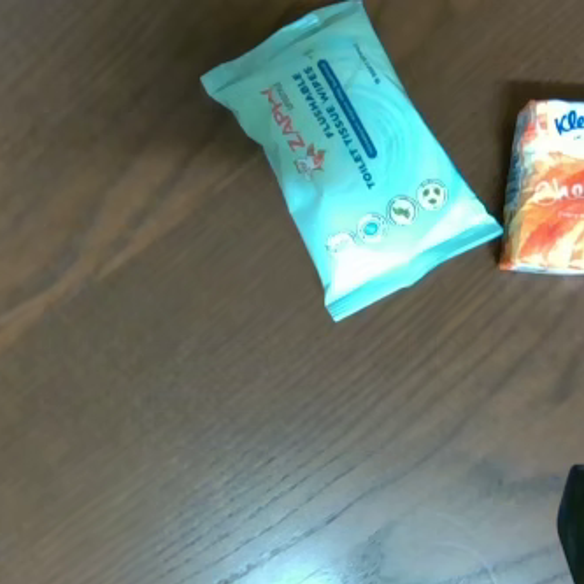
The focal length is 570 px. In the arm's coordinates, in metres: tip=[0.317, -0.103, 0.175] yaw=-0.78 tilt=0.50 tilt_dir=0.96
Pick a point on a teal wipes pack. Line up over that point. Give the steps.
Teal wipes pack: at (348, 156)
Going straight down, the gripper lands at: (301, 409)
Offset right in the picture: about 0.023 m
Offset up in the picture: about 0.114 m
Picture right, in the arm's axes = (cos(yaw), sin(yaw)) = (cos(-0.78), sin(-0.78)) = (0.711, -0.703)
Picture up, in the arm's axes = (-sin(yaw), cos(yaw)) = (0.703, 0.711)
Move = offset right * picture right + offset up * picture up = 0.023 * (0.711, -0.703) + 0.114 * (0.703, 0.711) = (0.096, 0.065) m
Goal = tip + move = (0.317, -0.103) + (0.096, 0.065) = (0.413, -0.038) m
Length of the move = sqrt(0.096^2 + 0.065^2) = 0.116 m
Lined up to begin with (within 0.02 m)? 0.116 >= 0.02, so no
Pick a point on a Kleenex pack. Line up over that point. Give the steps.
Kleenex pack: at (583, 190)
Going straight down, the gripper lands at: (301, 409)
Offset right in the picture: about 0.121 m
Offset up in the picture: about 0.097 m
Picture right, in the arm's axes = (cos(yaw), sin(yaw)) = (cos(-0.78), sin(-0.78)) = (0.711, -0.703)
Picture up, in the arm's axes = (-sin(yaw), cos(yaw)) = (0.703, 0.711)
Move = offset right * picture right + offset up * picture up = 0.121 * (0.711, -0.703) + 0.097 * (0.703, 0.711) = (0.154, -0.016) m
Goal = tip + move = (0.317, -0.103) + (0.154, -0.016) = (0.471, -0.119) m
Length of the move = sqrt(0.154^2 + (-0.016)^2) = 0.155 m
Lined up to begin with (within 0.02 m)? 0.155 >= 0.02, so no
